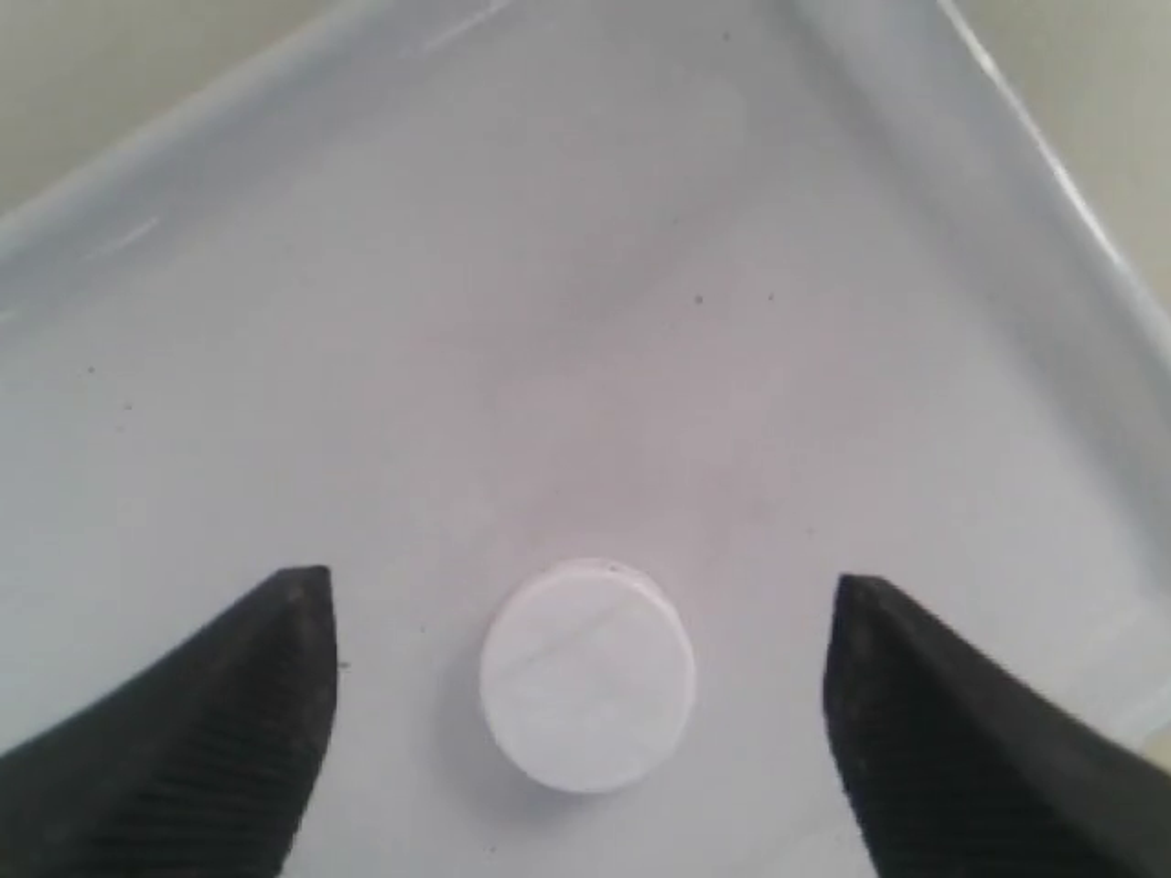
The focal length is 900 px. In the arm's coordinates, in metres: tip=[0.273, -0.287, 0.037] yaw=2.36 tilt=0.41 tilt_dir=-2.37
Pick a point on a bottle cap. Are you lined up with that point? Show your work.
Bottle cap: pixel (588, 674)
Spot straight below the gripper: (589, 586)
Offset right in the picture ≈ 0.000 m
Offset up in the picture ≈ -0.016 m
Picture right, in the arm's axes = (cos(yaw), sin(yaw)) = (cos(2.36), sin(2.36)) = (-0.710, 0.704)
Picture up, in the arm's axes = (-sin(yaw), cos(yaw)) = (-0.704, -0.710)
Move = offset right × picture right + offset up × picture up = 0.000 × (-0.710, 0.704) + (-0.016) × (-0.704, -0.710) = (0.011, 0.011) m
Goal = tip + move = (0.273, -0.287) + (0.011, 0.011) = (0.284, -0.276) m
Distance to move = √(0.011² + 0.011²) = 0.016 m
Lined up (within 0.02 m)? 0.016 < 0.02, so yes
